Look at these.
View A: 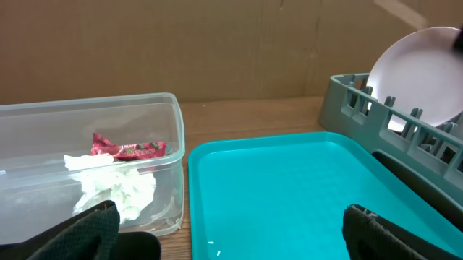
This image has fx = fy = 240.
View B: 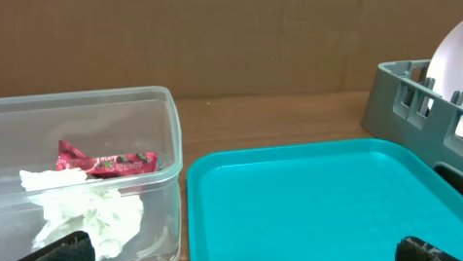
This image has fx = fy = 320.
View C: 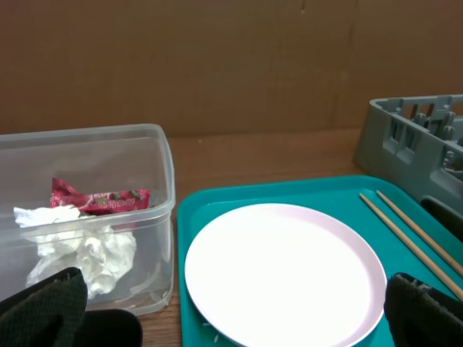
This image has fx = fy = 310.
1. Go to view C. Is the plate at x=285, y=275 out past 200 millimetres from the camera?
yes
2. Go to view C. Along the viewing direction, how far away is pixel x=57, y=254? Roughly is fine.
Roughly 229 millimetres from the viewpoint.
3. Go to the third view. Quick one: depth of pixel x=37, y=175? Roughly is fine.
373 millimetres from the camera.
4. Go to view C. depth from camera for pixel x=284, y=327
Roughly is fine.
It's 254 millimetres away.
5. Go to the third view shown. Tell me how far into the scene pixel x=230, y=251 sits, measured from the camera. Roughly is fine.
327 millimetres.
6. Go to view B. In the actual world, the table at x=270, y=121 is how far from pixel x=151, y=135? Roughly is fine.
Roughly 216 millimetres in a straight line.
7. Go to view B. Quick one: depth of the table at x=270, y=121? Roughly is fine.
536 millimetres.
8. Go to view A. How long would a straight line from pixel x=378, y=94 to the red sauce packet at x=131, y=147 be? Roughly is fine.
I get 477 millimetres.
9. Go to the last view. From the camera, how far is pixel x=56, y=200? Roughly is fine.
Its depth is about 363 millimetres.
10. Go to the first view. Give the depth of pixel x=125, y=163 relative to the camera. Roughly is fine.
216 millimetres.
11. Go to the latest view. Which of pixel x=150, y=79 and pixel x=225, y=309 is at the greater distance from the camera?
Pixel x=150, y=79, by depth.
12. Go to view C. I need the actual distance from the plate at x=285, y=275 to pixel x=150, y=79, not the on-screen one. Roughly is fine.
approx 416 millimetres
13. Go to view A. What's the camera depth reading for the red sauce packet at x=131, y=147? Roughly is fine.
Around 349 millimetres.
